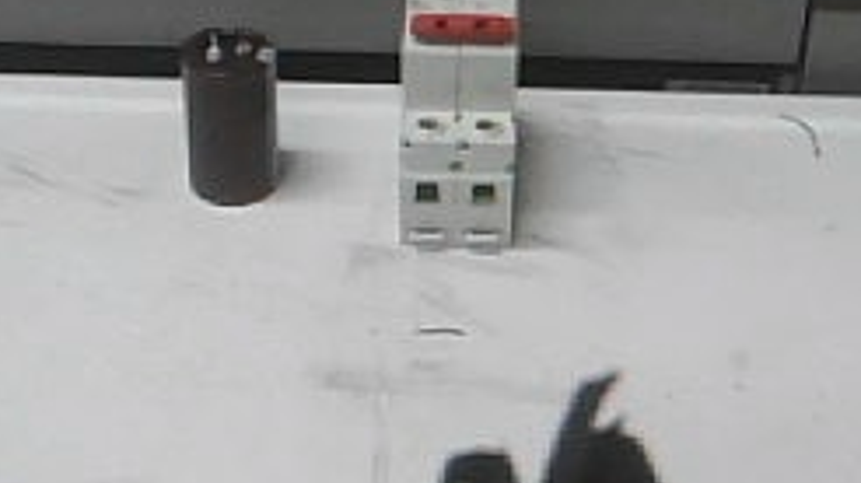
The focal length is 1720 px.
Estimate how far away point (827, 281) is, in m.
0.536
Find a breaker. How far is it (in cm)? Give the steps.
Location: (456, 40)
Opposite edges: (404, 113), (512, 113)
Apparent span = 512 - 404 = 108 px
True span ≈ 3.3 cm
Distance from the camera = focal length × true span / apparent span = 1720 × 3.3 / 108 = 52.6 cm
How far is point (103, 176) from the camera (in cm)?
56.6
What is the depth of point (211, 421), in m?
0.474
